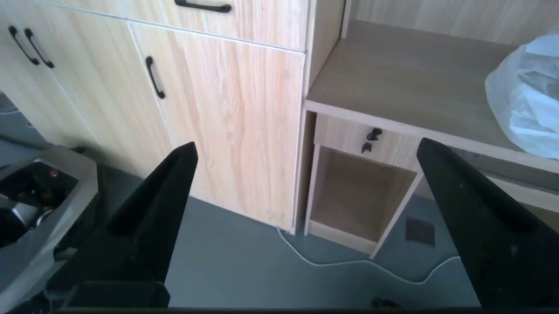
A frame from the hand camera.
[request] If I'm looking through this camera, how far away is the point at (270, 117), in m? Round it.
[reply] Looks like 0.71m.
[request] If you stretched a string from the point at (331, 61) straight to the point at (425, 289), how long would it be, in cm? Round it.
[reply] roughly 86cm
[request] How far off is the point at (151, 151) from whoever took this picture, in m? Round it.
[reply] 1.03m or so.
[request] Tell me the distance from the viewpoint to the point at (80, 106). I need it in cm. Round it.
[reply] About 99cm from the camera.
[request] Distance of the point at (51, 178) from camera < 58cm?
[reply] No.
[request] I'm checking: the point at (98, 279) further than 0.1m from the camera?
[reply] No.
